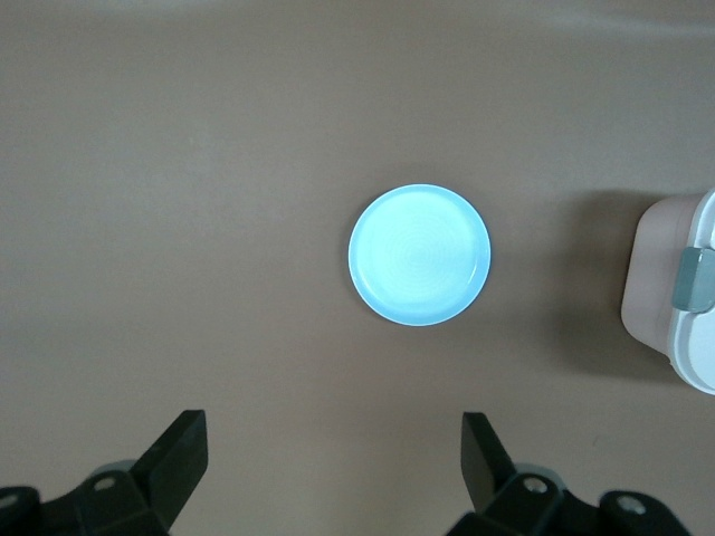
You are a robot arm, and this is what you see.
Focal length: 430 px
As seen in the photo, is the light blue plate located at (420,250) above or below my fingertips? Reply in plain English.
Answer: In the photo, the light blue plate located at (420,250) is above the fingertips.
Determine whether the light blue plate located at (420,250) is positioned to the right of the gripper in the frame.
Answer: yep
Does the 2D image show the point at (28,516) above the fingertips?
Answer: Nope.
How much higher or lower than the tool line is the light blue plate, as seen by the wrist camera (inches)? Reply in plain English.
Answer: In the end effector's frame, the light blue plate's up/down displacement from the approach line is 2.2in up.
